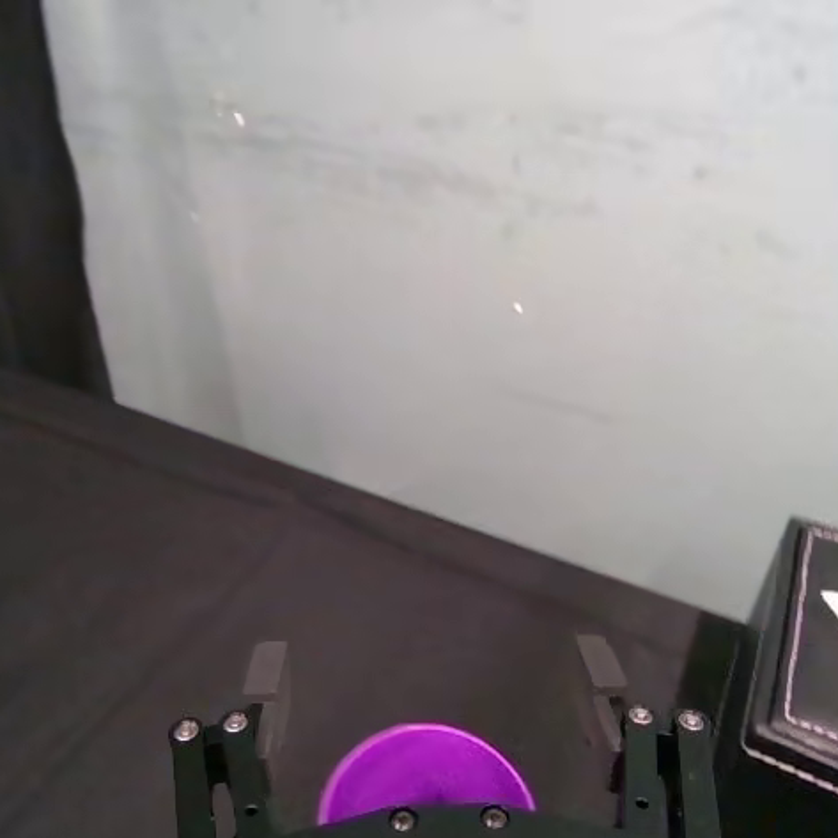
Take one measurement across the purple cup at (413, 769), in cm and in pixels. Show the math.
Actual size ≈ 5.7 cm
Edges: (330, 776), (510, 763)
Size in the image = √((510 - 330)² + (776 - 763)²) = 180 px
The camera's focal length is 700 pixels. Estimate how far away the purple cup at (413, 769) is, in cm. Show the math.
Depth = focal length × actual size / size in the image = 700 × 5.7 / 180 = 22.2 cm
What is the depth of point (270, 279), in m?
0.787
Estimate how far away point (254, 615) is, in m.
0.390
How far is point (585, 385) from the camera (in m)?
0.649
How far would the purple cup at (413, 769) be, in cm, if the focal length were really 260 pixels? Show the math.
Depth = focal length × actual size / size in the image = 260 × 5.7 / 180 = 8.2 cm
